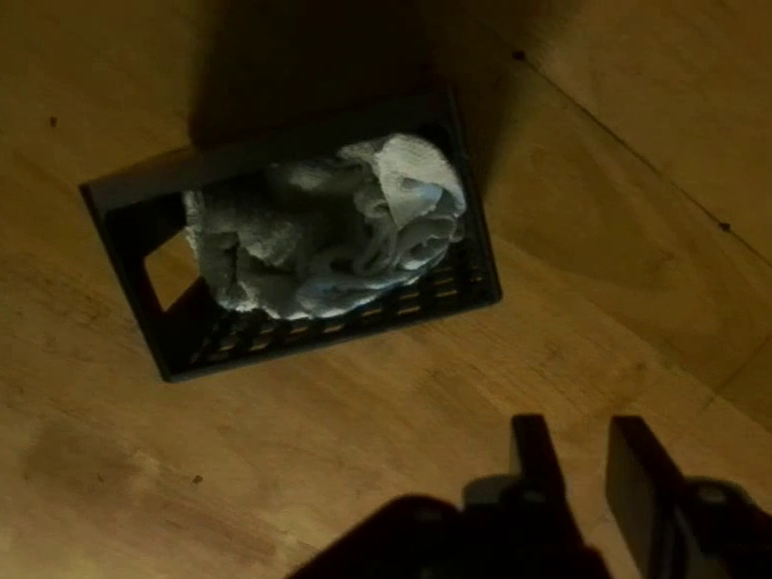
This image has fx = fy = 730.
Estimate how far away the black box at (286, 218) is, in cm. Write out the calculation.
Physical size ≈ 9.6 cm
Opposite edges: (265, 135), (319, 346)
Size in pixels = √((319 − 265)² + (346 − 135)²) = 218 px
Depth = focal length × physical size ÷ size in pixels = 730 × 9.6 ÷ 218 = 32.1 cm
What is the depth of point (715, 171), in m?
0.385
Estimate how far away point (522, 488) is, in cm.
12.8
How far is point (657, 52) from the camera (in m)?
0.361
